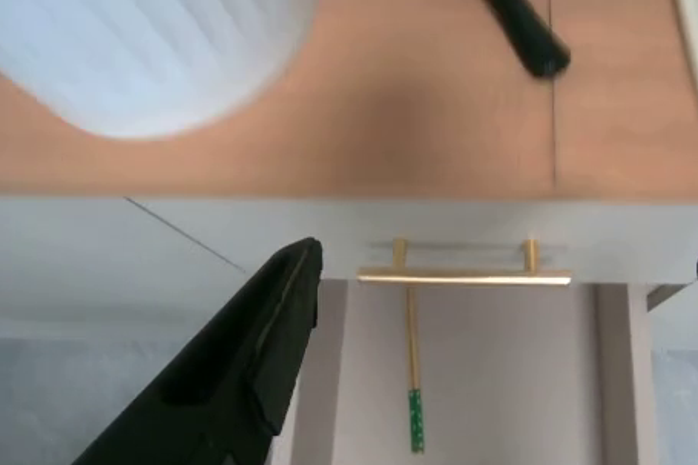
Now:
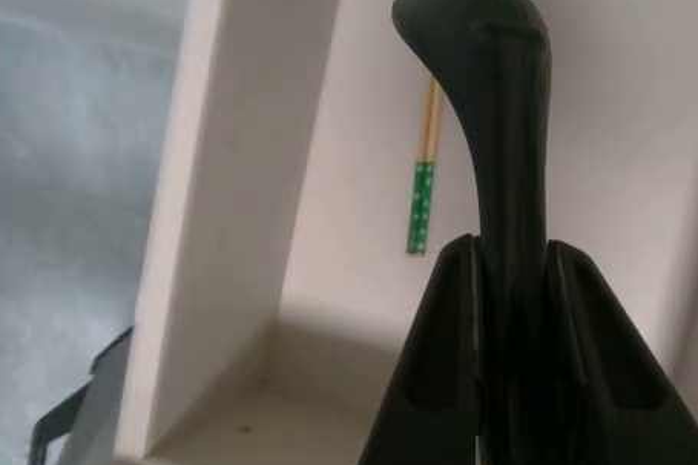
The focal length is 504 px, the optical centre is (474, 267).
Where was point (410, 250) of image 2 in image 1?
[414, 450]
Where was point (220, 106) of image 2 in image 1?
[302, 387]
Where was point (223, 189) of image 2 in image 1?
[303, 435]
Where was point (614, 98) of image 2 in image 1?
[522, 326]
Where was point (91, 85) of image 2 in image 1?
[117, 372]
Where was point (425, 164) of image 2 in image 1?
[415, 391]
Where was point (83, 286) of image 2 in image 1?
out of view
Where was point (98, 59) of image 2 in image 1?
[125, 350]
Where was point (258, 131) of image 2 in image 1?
[316, 395]
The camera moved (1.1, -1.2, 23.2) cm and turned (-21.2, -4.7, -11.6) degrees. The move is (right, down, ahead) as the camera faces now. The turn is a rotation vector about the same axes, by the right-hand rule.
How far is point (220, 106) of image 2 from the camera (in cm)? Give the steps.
In image 1: (302, 387)
Lens distortion: small
Corrected for the turn = (302, 387) rotated by (21.2, 4.7, 11.6) degrees = (347, 167)
Parallax in x = 347 - 220 = 127 px
Pixels from centre = 347 - 474 = -127 px
Depth = (focal length × move right - pixels from centre × move ahead) / parallax = (504 × 1.1 - (-127) × 23.2) / 127 = (554.4 - (-2946.4)) / 127 = 3500.8 / 127 = 27.6 cm
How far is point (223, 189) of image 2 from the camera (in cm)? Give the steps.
In image 1: (303, 435)
Lens distortion: small
Corrected for the turn = (303, 435) rotated by (21.2, 4.7, 11.6) degrees = (344, 211)
Parallax in x = 344 - 223 = 121 px
Pixels from centre = 344 - 474 = -130 px
Depth = (focal length × move right - pixels from centre × move ahead) / parallax = (504 × 1.1 - (-130) × 23.2) / 121 = (554.4 - (-3016)) / 121 = 3570.4 / 121 = 29.5 cm
